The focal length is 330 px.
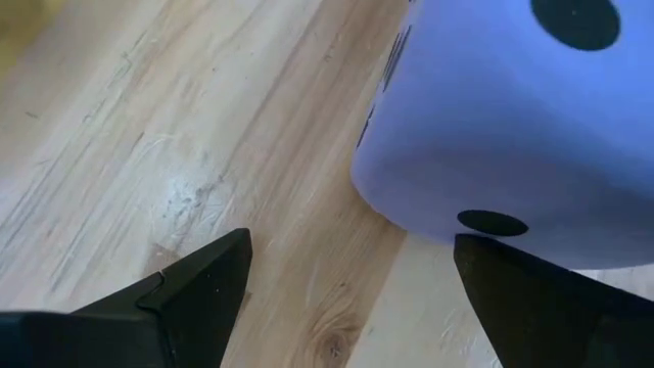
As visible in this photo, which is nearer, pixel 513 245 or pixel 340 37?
pixel 513 245

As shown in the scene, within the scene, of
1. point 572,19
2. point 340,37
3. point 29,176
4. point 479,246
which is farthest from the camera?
point 340,37

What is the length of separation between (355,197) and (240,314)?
6.3cm

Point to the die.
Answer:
(511, 123)

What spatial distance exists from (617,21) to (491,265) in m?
0.059

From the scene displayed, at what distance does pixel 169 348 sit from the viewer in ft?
0.199

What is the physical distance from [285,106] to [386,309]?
9.3 centimetres

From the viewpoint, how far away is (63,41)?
129 mm

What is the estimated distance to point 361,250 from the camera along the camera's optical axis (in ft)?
0.443

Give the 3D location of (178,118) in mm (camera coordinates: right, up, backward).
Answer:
(-61, 28, -132)

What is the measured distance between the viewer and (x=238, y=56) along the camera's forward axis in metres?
0.141

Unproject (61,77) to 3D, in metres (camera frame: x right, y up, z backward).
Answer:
(-0.104, 0.043, -0.127)

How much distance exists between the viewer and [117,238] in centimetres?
12.1

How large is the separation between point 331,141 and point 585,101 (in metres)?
0.098

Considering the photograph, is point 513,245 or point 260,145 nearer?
point 513,245

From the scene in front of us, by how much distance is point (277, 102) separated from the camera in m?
0.140

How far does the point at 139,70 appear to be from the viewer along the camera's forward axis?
0.436 feet

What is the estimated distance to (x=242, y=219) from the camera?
129 mm
